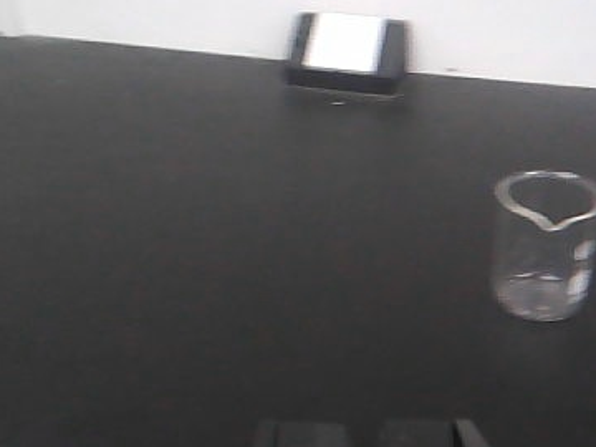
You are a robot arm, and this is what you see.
1. I'd like to know the distance between the point at (343, 225) and the point at (361, 259).
A. 6 centimeters B. 3 centimeters C. 11 centimeters D. 20 centimeters
A
2. I'd like to know the distance between the point at (27, 366) and the point at (482, 158).
A. 51 centimeters B. 36 centimeters
A
3. I'd like to know the distance between the point at (146, 391) and the point at (48, 45).
A. 77 centimeters B. 190 centimeters C. 49 centimeters D. 121 centimeters
A
4. Estimate the camera's range to the point at (361, 259).
A. 34 centimeters B. 16 centimeters C. 70 centimeters
C
